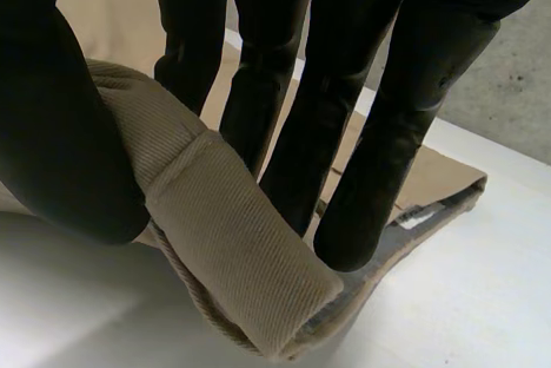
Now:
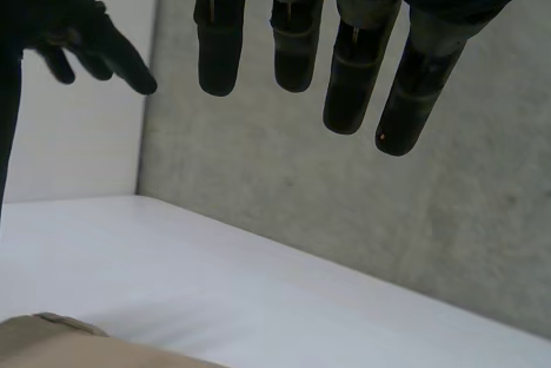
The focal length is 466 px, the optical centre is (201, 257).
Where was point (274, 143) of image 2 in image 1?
out of view
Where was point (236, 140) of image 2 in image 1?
out of view
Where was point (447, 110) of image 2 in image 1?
out of view
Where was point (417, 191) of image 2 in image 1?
out of view
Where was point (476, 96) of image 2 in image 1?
out of view
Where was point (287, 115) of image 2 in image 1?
out of view
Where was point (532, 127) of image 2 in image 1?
out of view
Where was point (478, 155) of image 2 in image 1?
out of view
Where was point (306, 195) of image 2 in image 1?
out of view
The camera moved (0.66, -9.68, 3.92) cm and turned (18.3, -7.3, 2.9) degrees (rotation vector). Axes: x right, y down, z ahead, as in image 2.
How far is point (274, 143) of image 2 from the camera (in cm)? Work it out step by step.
In image 1: out of view, so can't triangulate
Depth by eye ≈ 77.0 cm
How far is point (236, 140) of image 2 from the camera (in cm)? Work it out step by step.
In image 1: out of view, so can't triangulate
Depth by eye ≈ 82.3 cm
